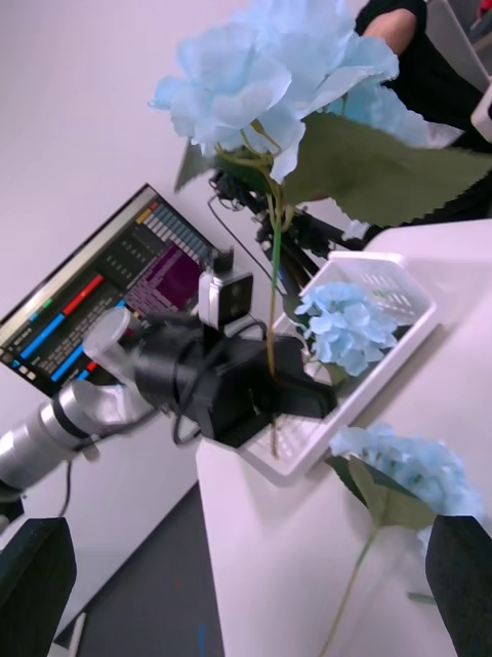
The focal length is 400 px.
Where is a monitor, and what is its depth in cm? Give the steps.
Pixel: (101, 298)
Opposite edges: (25, 379), (190, 225)
Apparent size = √((190 - 25)² + (379 - 225)²) = 226 px
Physical size ≈ 111.3 cm
Distance = focal length · physical size / apparent size = 400 · 111.3 / 226 = 197.0 cm
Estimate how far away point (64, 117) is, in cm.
200.7
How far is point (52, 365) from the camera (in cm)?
174.1
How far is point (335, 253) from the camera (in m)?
0.750
